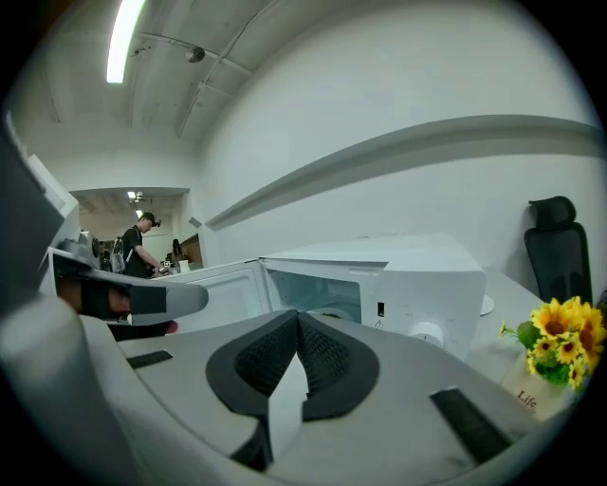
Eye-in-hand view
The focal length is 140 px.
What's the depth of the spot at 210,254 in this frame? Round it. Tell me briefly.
Around 222 centimeters.
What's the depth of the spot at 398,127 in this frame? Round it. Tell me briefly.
Around 50 centimeters.
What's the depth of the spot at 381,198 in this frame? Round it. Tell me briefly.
Around 75 centimeters.
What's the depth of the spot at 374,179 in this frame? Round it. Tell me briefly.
Around 75 centimeters.
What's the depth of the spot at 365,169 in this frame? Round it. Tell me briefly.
Around 77 centimeters.
